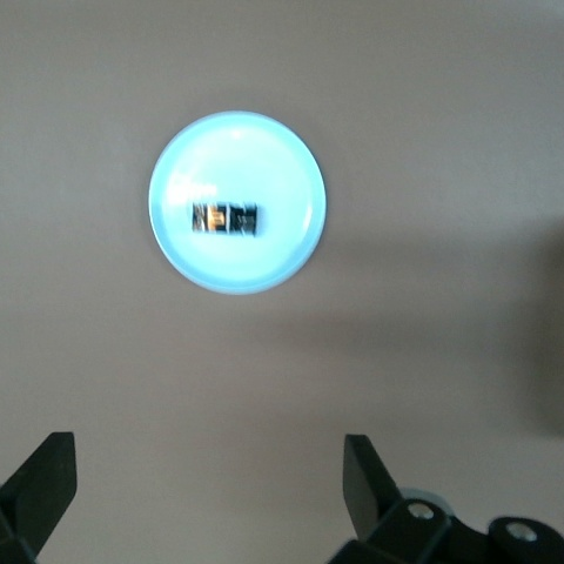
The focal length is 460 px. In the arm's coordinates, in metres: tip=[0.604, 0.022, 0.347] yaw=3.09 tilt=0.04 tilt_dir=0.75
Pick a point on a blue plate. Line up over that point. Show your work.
Blue plate: pixel (233, 161)
Spot straight below the gripper: (239, 304)
Gap right in the image ~ -0.002 m
Gap up in the image ~ 0.156 m
Image right, in the arm's axes = (cos(yaw), sin(yaw)) = (cos(3.09), sin(3.09)) = (-0.999, 0.052)
Image up, in the arm's axes = (-sin(yaw), cos(yaw)) = (-0.052, -0.999)
Move = gap right * image right + gap up * image up = -0.002 * (-0.999, 0.052) + 0.156 * (-0.052, -0.999) = (-0.006, -0.156) m
Goal = tip + move = (0.604, 0.022) + (-0.006, -0.156) = (0.598, -0.134) m
Length of the move = sqrt((-0.006)**2 + (-0.156)**2) = 0.156 m
Lined up to begin with (within 0.02 m)? 0.156 >= 0.02, so no
